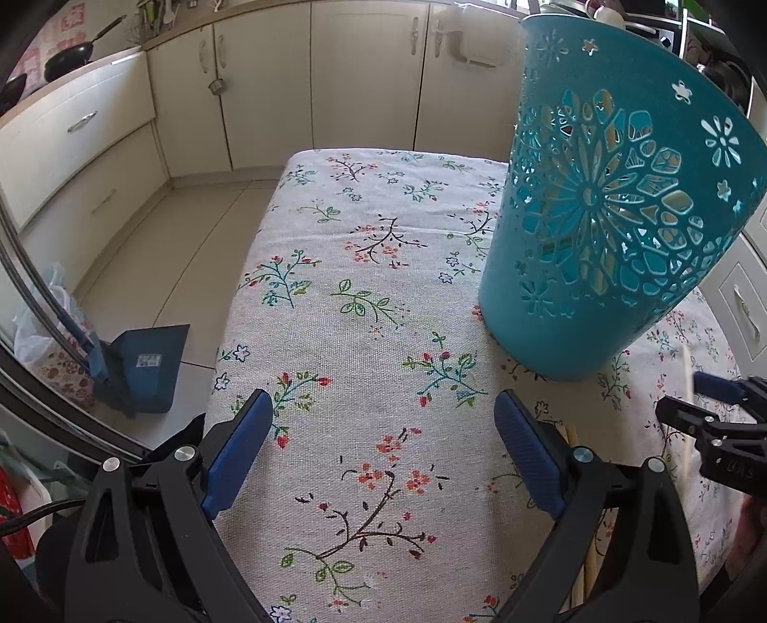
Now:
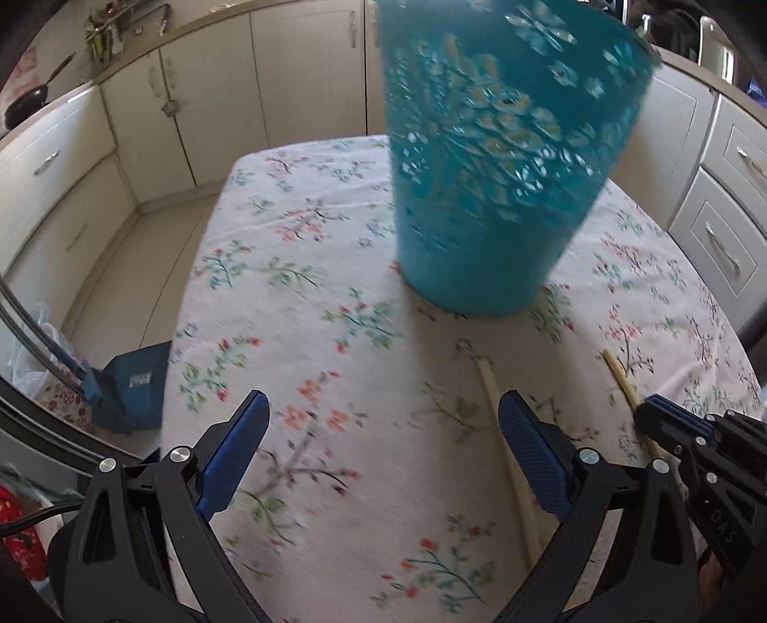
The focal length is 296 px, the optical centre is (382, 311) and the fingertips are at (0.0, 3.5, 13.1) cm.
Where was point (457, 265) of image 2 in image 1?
[558, 332]
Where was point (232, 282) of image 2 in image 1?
[294, 300]
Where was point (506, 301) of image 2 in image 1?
[586, 368]
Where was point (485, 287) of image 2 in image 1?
[575, 355]
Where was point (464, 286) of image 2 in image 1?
[556, 352]
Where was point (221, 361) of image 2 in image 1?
[280, 398]
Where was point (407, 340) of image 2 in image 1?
[489, 399]
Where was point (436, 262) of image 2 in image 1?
[535, 323]
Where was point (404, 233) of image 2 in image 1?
[504, 285]
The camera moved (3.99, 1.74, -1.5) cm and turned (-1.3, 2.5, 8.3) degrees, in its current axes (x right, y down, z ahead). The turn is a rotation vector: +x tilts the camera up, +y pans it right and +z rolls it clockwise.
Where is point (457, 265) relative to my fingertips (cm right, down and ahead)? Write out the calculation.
In image 1: (558, 332)
Lens distortion: too large to triangulate
Depth by eye ~ 13.6 cm
Right of the camera ~ 3.6 cm
Down from the camera ~ -2.2 cm
Offset = (right, down, depth) - fingertips = (3.6, -2.2, 13.6) - (0.0, 3.5, 13.1) = (3.6, -5.7, 0.5) cm
Between the fingers? no
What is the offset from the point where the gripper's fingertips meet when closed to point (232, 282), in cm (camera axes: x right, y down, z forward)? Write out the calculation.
In image 1: (294, 300)
Lens distortion: too large to triangulate
Depth by eye ~ 17.4 cm
Right of the camera ~ -9.7 cm
Down from the camera ~ -1.9 cm
Offset = (right, down, depth) - fingertips = (-9.7, -1.9, 17.4) - (0.0, 3.5, 13.1) = (-9.7, -5.4, 4.3) cm
Between the fingers? no
